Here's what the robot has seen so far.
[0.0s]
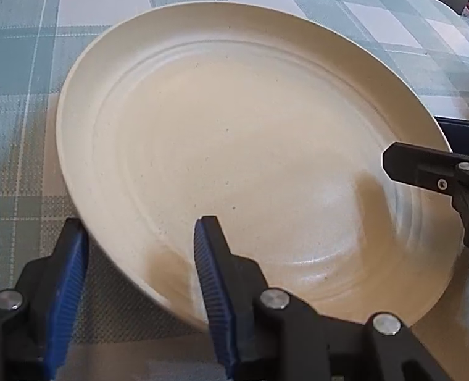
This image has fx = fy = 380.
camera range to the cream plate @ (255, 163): 7.2 inches
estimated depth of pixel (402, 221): 7.1 inches
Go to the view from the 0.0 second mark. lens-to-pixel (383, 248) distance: 6.8 inches
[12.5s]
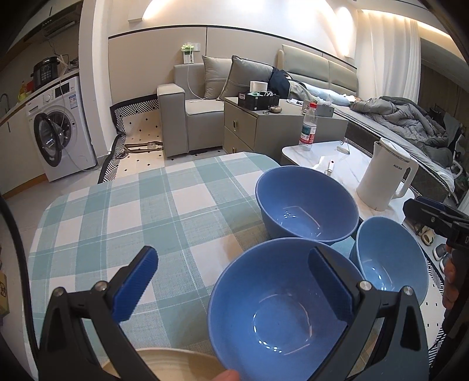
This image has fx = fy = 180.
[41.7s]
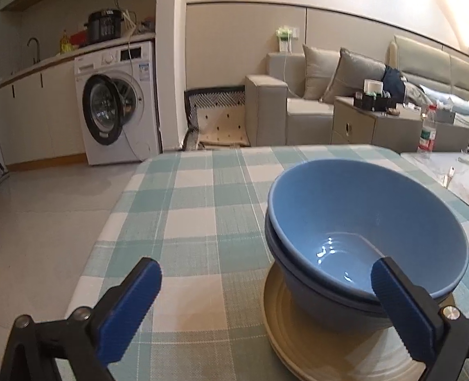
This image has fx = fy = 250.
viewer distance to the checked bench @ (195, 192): 17.7 inches
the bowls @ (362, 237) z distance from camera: 8.8 inches
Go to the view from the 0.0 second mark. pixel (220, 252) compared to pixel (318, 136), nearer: pixel (220, 252)
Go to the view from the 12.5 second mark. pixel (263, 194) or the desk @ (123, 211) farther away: the desk @ (123, 211)
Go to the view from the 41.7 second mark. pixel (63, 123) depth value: 63.9 inches
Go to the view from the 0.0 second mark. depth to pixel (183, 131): 7.1 inches
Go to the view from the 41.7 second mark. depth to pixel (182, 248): 12.7 inches
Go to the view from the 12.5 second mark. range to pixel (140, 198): 13.8 inches
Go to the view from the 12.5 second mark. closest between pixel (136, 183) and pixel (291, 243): pixel (291, 243)
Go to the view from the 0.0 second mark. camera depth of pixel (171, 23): 7.7 inches
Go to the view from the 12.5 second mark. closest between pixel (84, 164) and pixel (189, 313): pixel (189, 313)
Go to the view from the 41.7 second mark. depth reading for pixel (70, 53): 52.8 inches
